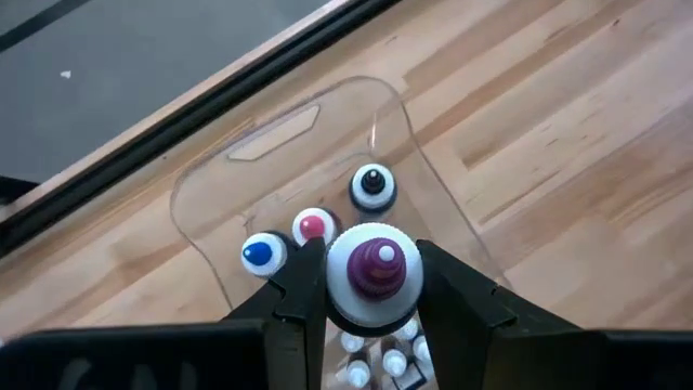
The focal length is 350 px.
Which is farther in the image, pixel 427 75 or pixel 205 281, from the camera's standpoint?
pixel 427 75

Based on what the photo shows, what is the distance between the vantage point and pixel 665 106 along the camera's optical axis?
0.33 metres

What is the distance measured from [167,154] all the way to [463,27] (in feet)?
1.06

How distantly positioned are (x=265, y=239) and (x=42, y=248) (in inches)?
10.58

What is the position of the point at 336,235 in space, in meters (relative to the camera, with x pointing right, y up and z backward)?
(-0.009, -0.025, -0.234)

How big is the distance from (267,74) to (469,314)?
332 millimetres

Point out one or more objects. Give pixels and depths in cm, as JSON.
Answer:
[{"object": "white cap", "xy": [345, 284], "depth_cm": 8.9}]

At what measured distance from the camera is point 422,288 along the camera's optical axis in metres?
0.09

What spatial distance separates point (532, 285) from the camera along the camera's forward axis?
304mm

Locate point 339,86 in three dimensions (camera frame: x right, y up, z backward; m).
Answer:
(-0.010, 0.111, -0.349)

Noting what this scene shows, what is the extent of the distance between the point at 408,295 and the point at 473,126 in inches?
11.08

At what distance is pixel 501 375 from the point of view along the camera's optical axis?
0.06 meters

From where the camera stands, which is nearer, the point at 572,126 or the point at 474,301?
the point at 474,301

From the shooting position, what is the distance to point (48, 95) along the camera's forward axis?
4.003 feet

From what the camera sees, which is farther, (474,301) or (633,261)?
(633,261)

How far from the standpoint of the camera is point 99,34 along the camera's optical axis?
126.0 cm

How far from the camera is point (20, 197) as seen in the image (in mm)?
341

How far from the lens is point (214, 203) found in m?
0.34
